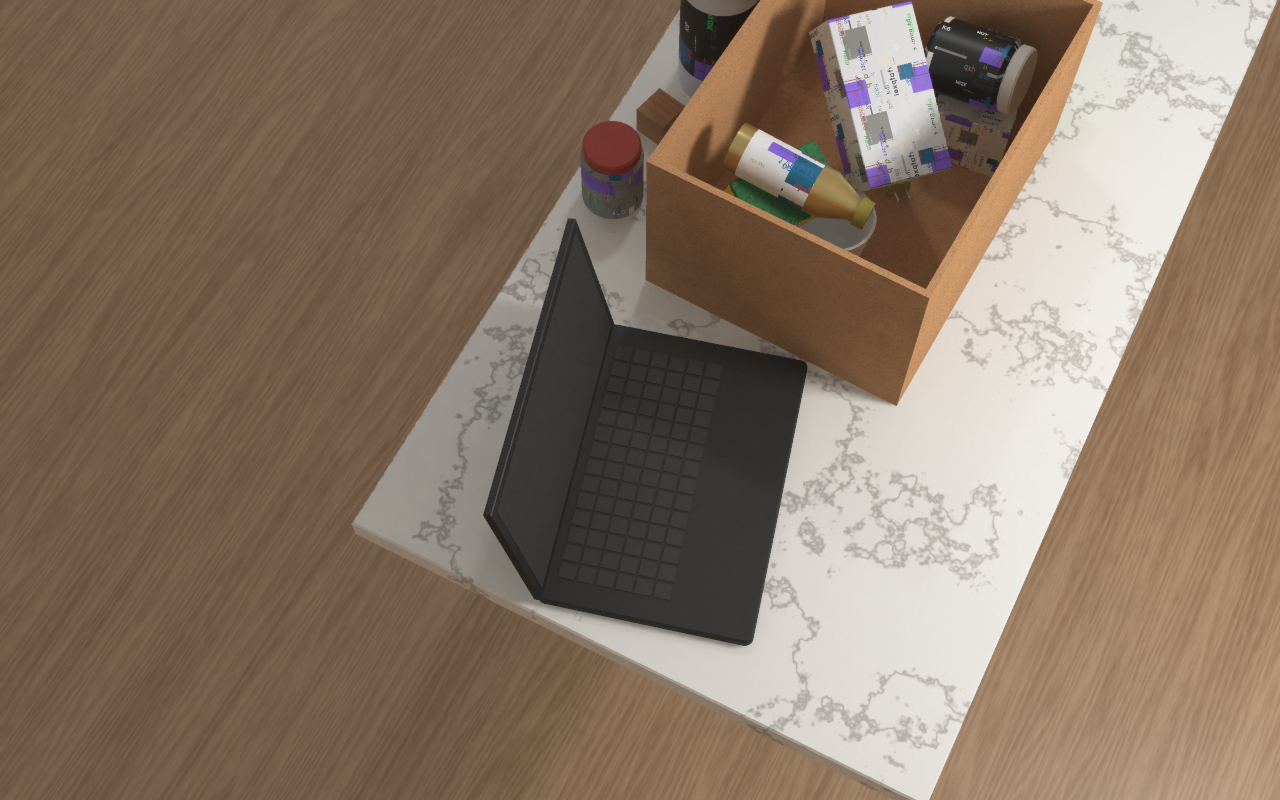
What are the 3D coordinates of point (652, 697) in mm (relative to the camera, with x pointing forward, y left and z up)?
(2245, -17, -395)

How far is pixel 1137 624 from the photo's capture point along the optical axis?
2292 millimetres

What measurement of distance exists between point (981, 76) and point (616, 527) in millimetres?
598

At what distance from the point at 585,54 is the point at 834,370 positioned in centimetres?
114.5

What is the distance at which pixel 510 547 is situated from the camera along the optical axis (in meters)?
1.531

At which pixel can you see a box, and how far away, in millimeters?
[880, 97], 1712 millimeters

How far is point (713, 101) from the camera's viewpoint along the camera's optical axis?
5.578ft

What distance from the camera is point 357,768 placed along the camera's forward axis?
2.201 m

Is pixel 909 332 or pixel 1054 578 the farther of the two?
pixel 1054 578

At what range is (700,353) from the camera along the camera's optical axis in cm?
176.0

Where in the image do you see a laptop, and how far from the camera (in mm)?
[642,466], 1701 mm

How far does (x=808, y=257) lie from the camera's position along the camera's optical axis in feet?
5.259

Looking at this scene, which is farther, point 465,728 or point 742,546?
point 465,728

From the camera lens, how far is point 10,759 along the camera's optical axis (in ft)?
7.237

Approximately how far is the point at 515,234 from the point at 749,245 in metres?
0.982

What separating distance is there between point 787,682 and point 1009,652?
2.478ft

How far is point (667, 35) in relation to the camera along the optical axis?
6.442 feet

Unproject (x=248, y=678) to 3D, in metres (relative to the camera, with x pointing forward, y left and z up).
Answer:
(2.256, 0.522, -0.372)

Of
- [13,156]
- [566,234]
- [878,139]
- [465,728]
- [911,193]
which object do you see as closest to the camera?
[566,234]
